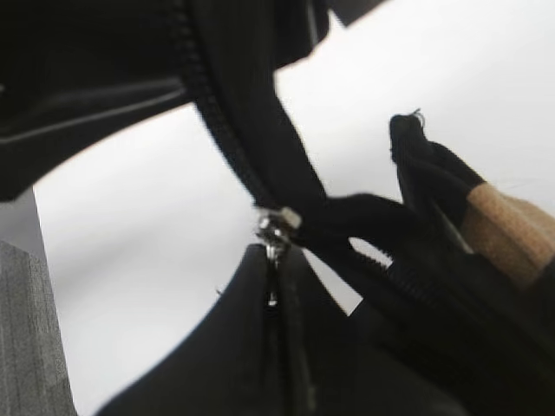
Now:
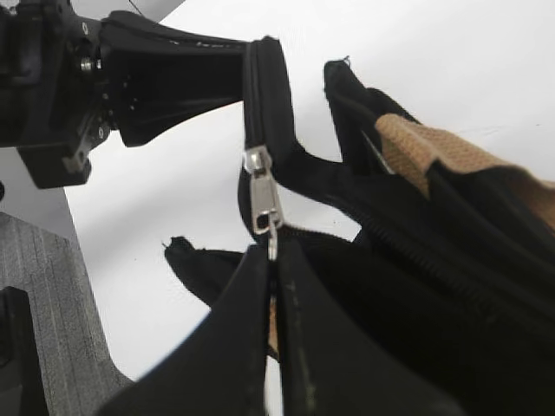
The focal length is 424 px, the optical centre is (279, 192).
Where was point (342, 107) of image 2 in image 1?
[419, 168]
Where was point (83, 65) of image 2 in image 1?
moved
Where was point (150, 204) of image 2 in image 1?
[133, 231]
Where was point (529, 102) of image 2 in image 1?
out of view
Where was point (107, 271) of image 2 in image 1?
[77, 304]
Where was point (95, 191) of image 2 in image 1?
[71, 212]
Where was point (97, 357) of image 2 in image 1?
[46, 382]
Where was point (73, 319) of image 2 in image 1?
[23, 338]
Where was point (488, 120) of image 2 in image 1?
[513, 178]
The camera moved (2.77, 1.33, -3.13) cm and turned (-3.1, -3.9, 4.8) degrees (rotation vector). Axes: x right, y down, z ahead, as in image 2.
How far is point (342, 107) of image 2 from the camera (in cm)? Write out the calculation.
In image 1: (419, 168)
Lens distortion: small
Corrected for the turn = (419, 168) rotated by (3.1, 3.9, -4.8) degrees = (449, 131)
Disparity in x = 449 - 342 = 107 px
Pixels from centre = 449 - 279 = 170 px
Depth = (focal length * move right - pixels from centre * move ahead) / disparity = (424 * 2.77 - 170 * (-3.13)) / 107 = (1174.48 - (-532.1)) / 107 = 1706.58 / 107 = 15.9 cm
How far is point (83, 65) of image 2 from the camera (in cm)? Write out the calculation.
In image 1: it moved, so can't triangulate
Estimated depth: about 20.4 cm
